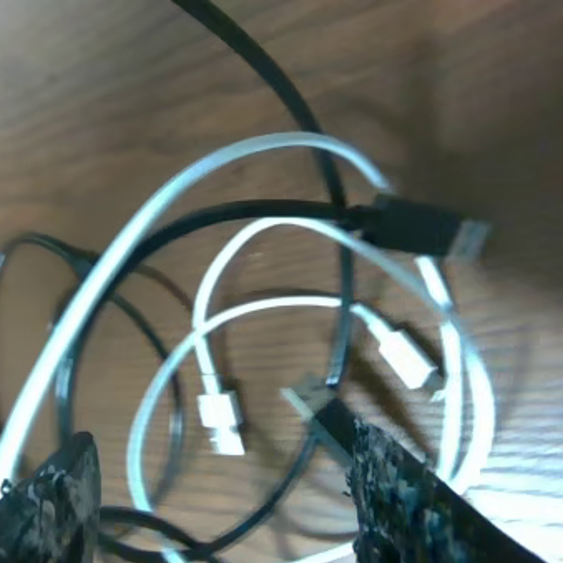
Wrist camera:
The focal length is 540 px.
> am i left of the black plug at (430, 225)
yep
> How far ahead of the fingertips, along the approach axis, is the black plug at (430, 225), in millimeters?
The black plug at (430, 225) lies ahead of the gripper tips, along the gripper axis, by 85 millimeters.
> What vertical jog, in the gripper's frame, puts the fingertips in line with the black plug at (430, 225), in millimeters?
The TCP, moving up or down in the gripper's frame to center on the black plug at (430, 225), needs to go 23 millimeters up.
